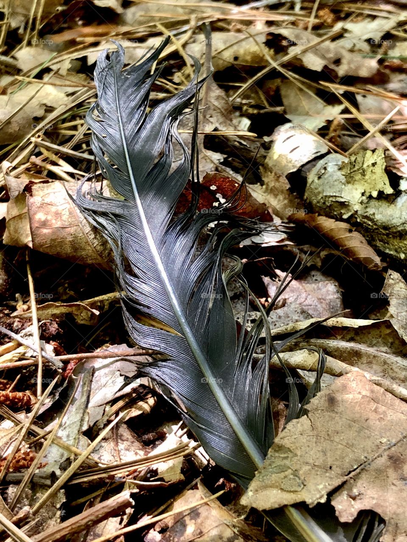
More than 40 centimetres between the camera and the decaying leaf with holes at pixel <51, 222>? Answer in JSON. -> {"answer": false}
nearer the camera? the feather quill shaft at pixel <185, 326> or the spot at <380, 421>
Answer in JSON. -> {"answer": "spot at <380, 421>"}
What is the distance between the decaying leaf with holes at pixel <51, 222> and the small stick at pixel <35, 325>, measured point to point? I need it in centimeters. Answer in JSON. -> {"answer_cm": 3.4}
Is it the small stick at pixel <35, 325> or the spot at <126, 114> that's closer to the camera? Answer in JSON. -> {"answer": "small stick at pixel <35, 325>"}
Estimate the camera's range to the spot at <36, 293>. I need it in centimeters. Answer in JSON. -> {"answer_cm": 18.9}
